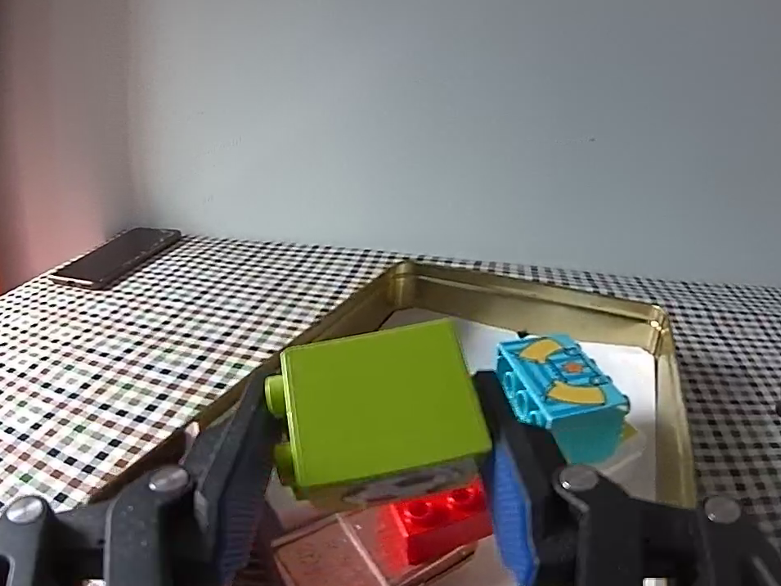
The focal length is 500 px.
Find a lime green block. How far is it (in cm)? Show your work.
Location: (384, 406)
Opposite edges: (288, 433), (475, 398)
Apparent size = sqrt((475 - 288)^2 + (433 - 398)^2) = 190 px
Physical size ≈ 4.3 cm
Depth = focal length * physical size / apparent size = 500 * 4.3 / 190 = 11.3 cm
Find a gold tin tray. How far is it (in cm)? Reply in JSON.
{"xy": [659, 329], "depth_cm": 28.6}
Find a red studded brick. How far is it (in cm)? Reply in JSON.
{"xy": [442, 525], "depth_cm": 15.1}
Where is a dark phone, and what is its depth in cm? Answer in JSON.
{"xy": [118, 259], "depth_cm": 46.1}
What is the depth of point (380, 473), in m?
0.100
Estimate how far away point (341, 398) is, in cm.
11.0
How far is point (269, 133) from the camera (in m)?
0.505
